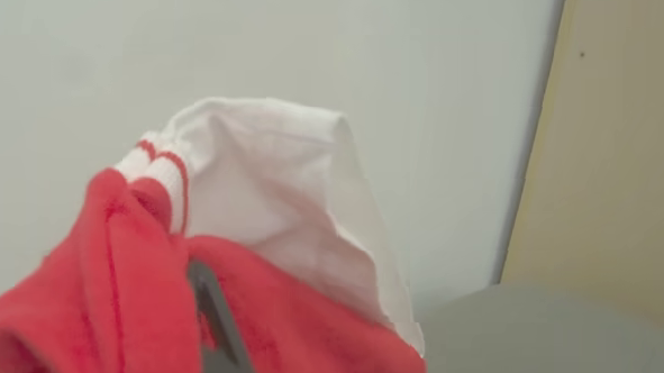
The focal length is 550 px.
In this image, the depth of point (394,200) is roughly 1000 millimetres.
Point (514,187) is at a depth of 1309 millimetres.
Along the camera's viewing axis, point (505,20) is 1102 millimetres out.
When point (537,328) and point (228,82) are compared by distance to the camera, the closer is point (228,82).
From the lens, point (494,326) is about 883 millimetres away.
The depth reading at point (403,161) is 1005 millimetres.
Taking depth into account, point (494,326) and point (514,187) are 492 millimetres apart.
